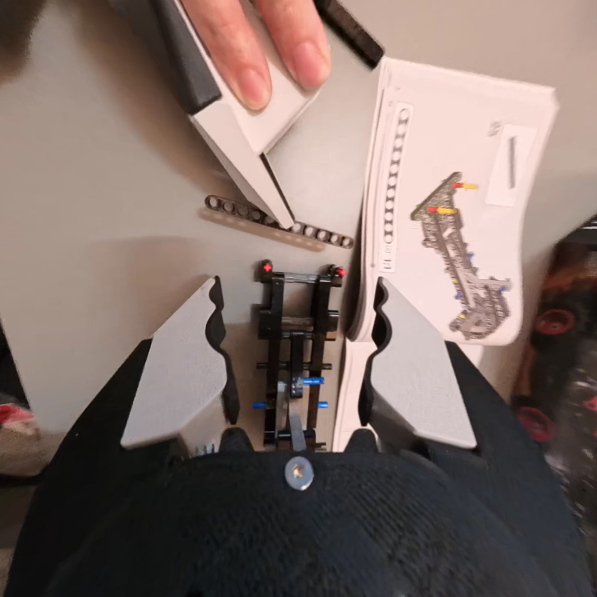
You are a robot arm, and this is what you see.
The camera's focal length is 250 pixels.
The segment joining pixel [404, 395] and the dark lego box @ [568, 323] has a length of 0.231 m.
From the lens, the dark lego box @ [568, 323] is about 0.202 m away.
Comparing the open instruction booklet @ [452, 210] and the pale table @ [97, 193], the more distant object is the open instruction booklet.
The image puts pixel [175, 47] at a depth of 0.081 m.
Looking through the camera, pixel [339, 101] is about 0.160 m away.
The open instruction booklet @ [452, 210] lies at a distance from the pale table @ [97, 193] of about 0.242 m.
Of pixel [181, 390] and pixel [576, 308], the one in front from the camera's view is pixel [181, 390].
